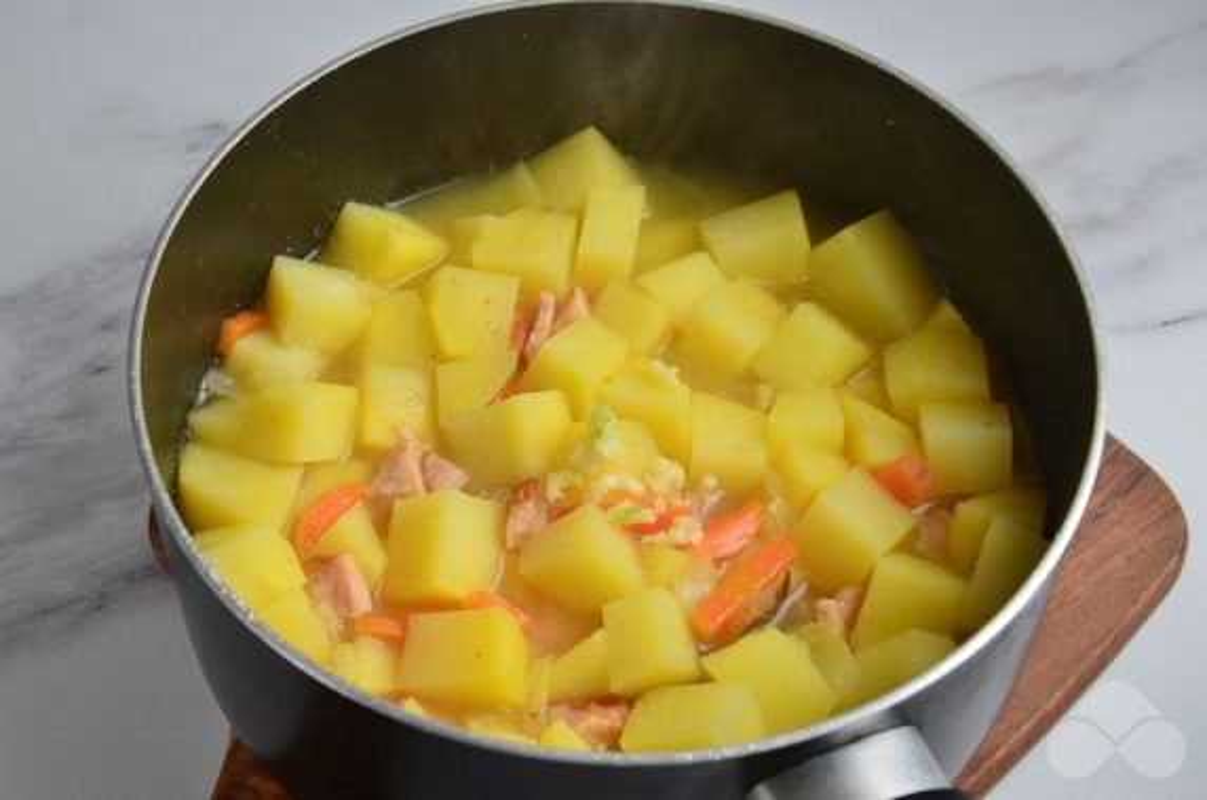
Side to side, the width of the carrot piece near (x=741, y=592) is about 0.9 centimetres.
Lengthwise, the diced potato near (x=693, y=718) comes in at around 2.6 centimetres.
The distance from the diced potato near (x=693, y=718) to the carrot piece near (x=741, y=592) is 4.3 centimetres.
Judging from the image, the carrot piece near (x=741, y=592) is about 2.7 centimetres long.
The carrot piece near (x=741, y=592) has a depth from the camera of 52.8 centimetres.
